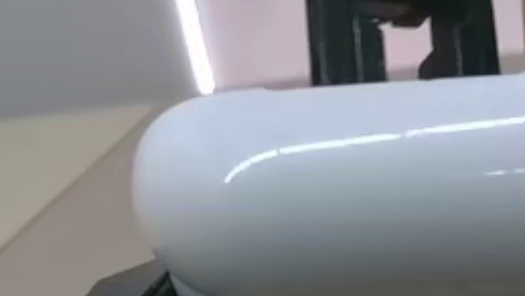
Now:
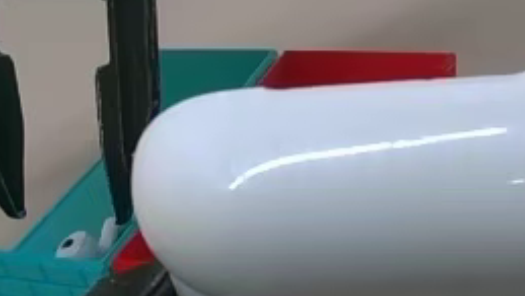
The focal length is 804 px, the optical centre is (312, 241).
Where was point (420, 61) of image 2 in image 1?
hidden
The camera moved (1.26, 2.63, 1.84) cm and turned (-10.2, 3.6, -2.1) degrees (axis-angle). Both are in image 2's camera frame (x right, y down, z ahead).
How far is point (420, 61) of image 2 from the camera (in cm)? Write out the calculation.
Match in image 1: hidden, so can't triangulate
Depth ≈ 31.0 cm
